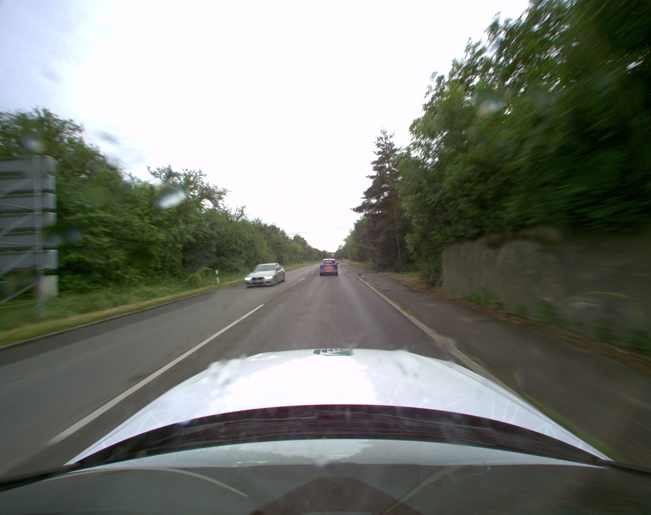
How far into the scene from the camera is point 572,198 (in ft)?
12.5

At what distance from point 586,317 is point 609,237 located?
50.4 inches

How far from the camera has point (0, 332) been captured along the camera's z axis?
6.04 metres

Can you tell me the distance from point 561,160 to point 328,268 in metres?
18.7

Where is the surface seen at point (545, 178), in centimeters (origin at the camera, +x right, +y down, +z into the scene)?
(350, -124, 396)

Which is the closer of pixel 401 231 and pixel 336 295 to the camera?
pixel 336 295

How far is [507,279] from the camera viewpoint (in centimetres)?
576

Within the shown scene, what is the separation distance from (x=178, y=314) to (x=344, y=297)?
5678 mm

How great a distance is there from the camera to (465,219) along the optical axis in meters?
7.10

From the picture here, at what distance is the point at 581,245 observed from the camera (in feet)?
13.4

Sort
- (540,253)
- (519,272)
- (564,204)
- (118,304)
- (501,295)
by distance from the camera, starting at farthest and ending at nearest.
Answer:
(118,304) > (501,295) > (519,272) > (540,253) > (564,204)

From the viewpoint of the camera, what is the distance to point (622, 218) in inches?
131

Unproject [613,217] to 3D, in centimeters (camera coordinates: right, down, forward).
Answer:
(397, -53, 342)

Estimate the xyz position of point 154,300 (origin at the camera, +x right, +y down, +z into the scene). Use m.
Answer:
(-7.45, 1.86, 10.34)

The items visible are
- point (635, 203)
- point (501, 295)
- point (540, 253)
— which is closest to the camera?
point (635, 203)

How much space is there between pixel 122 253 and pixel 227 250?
43.6 ft

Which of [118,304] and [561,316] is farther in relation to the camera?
[118,304]

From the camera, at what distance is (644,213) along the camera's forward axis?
10.7 feet

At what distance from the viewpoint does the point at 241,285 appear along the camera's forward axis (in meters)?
17.0

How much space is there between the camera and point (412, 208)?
30.6 feet

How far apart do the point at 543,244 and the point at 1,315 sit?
1301 centimetres

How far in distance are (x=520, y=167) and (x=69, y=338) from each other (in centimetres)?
996
